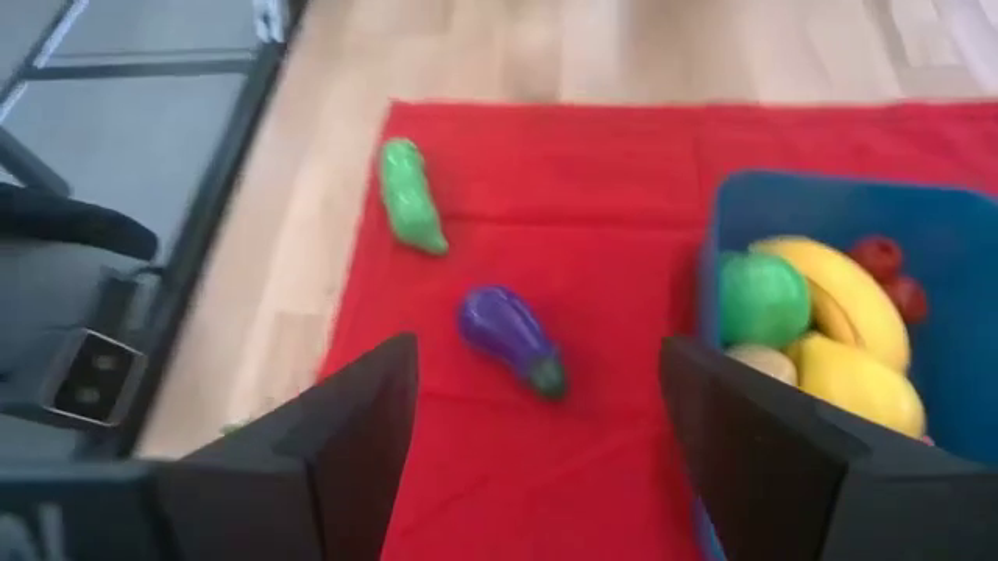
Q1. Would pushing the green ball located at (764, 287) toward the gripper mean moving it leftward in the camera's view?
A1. yes

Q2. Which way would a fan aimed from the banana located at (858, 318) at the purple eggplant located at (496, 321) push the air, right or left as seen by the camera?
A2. left

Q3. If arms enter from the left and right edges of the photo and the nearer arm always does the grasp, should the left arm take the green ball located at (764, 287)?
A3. no

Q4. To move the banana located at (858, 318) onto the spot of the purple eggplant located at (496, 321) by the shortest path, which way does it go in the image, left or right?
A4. left

